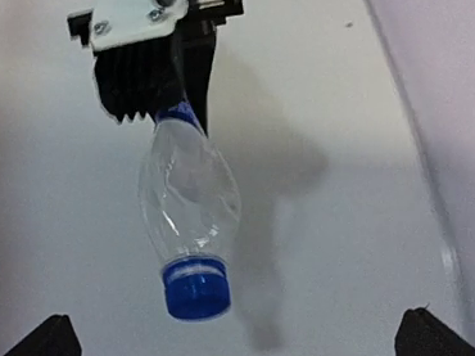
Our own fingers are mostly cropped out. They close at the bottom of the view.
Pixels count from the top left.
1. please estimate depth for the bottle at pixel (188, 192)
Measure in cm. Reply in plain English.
21.1 cm from the camera.
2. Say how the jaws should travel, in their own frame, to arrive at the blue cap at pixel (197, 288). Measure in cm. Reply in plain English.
You'd move 1.6 cm left, 6.0 cm down and 7.4 cm forward.
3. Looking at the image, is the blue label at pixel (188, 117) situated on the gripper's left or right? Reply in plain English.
Going by the photo, left.
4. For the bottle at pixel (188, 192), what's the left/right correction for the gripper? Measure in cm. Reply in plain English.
Around 2.2 cm left.
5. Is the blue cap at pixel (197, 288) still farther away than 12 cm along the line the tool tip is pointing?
No.
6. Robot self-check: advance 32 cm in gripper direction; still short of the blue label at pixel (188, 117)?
No.
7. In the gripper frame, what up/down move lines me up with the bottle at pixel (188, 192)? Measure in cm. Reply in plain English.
For the arm to point straight at the bottle at pixel (188, 192), its up/down shift in the gripper's frame is 3.4 cm down.
